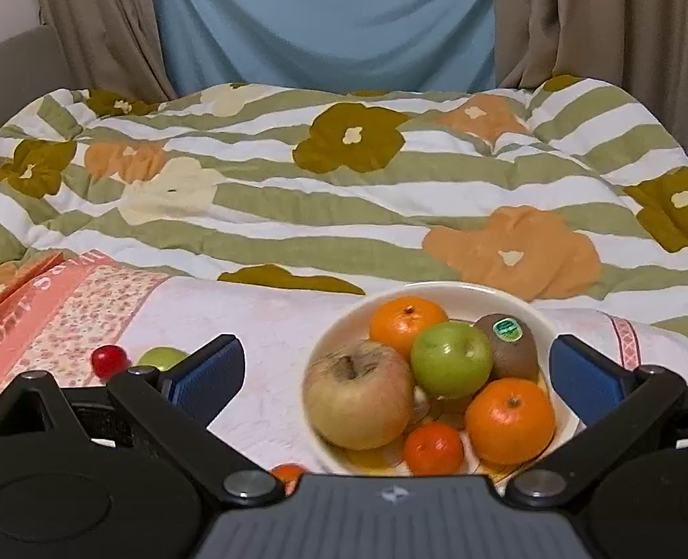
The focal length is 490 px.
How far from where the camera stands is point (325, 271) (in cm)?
78.2

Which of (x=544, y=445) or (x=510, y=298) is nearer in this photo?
(x=544, y=445)

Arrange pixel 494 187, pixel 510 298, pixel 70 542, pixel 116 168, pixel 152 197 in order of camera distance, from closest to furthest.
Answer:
pixel 70 542 < pixel 510 298 < pixel 494 187 < pixel 152 197 < pixel 116 168

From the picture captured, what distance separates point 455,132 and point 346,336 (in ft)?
2.310

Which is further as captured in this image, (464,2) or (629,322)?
(464,2)

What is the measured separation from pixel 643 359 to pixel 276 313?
32.3 cm

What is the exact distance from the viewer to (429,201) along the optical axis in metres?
0.870

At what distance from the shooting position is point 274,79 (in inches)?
62.49

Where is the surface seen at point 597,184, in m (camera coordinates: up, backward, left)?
(0.165, -0.797, -0.456)

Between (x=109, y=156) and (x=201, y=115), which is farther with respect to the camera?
(x=201, y=115)

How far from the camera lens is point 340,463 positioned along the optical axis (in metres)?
0.298

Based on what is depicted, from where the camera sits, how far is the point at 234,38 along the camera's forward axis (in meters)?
1.525

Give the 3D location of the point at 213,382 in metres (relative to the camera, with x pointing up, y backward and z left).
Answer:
(-0.025, -0.115, 0.031)

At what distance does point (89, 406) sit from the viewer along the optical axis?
0.284 ft

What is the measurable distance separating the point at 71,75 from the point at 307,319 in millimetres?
1672

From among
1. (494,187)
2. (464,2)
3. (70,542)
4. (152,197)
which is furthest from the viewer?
(464,2)

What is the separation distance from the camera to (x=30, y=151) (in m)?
1.130

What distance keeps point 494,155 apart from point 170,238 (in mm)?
664

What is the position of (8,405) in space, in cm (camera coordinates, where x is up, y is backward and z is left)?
(-2.6, -7.6, 6.4)

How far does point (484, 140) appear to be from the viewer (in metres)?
1.032

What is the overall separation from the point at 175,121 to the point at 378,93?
60.0cm

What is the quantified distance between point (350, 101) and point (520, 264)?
0.630m

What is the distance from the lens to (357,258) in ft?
2.569
